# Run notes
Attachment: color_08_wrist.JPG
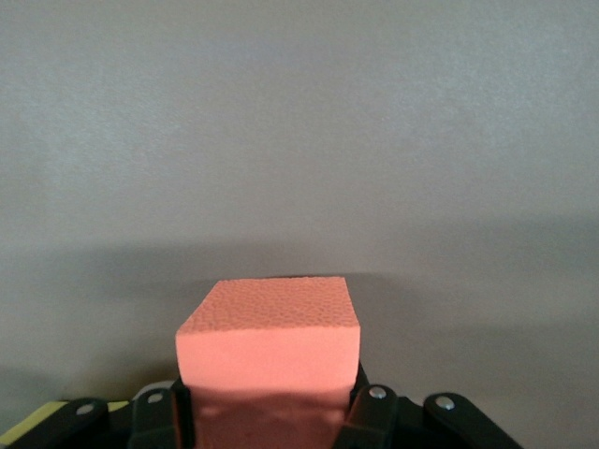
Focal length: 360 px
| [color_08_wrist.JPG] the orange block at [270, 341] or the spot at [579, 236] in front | orange block at [270, 341] |
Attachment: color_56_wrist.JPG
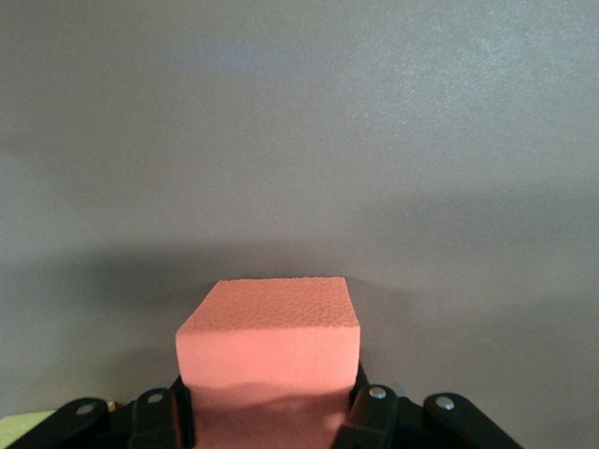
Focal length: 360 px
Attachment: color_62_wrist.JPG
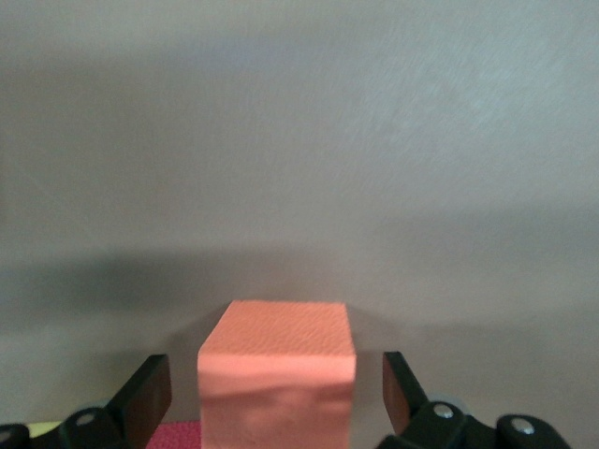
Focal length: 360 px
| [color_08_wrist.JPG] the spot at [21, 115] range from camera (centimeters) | 20.6 |
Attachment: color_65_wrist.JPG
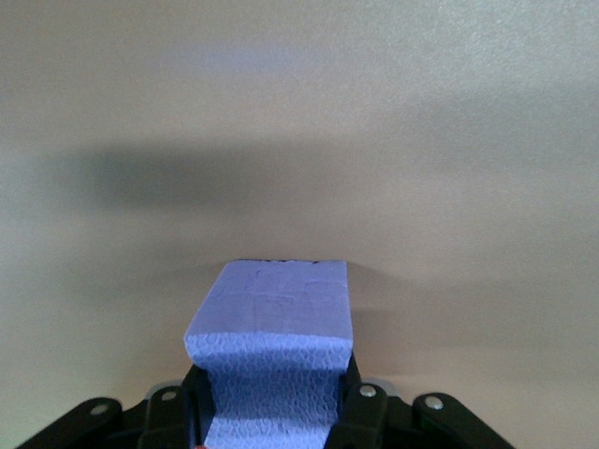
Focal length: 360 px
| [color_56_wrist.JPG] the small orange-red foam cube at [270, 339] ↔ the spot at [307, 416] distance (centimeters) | 3.2 |
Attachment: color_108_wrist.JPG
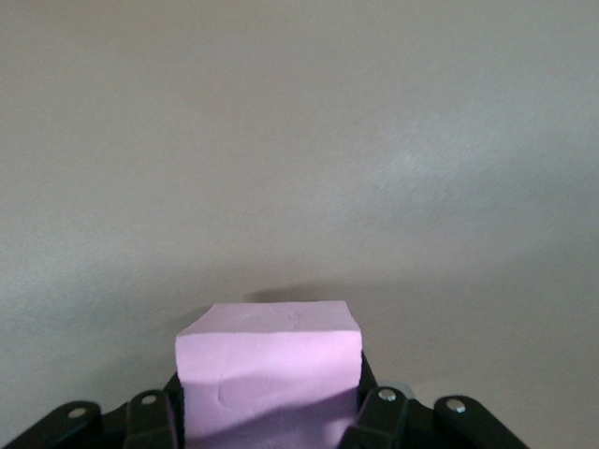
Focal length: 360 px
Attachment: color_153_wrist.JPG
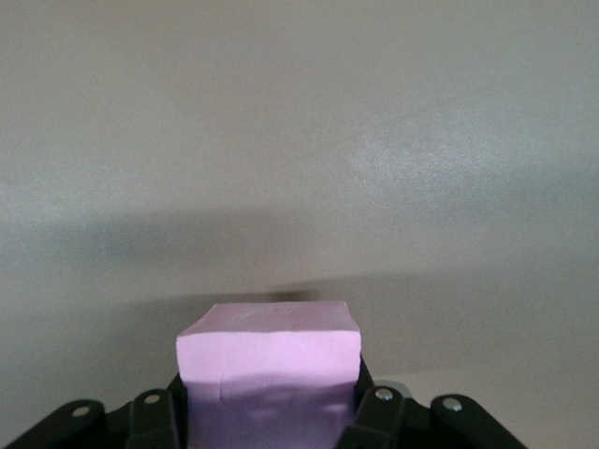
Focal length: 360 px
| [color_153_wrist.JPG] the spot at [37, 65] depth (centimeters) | 20.4 |
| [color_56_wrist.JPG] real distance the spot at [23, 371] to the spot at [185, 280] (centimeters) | 10.6 |
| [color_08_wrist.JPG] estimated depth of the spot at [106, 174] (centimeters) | 20.6 |
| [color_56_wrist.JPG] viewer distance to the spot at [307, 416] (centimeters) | 12.4 |
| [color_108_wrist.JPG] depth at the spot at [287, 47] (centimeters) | 20.3 |
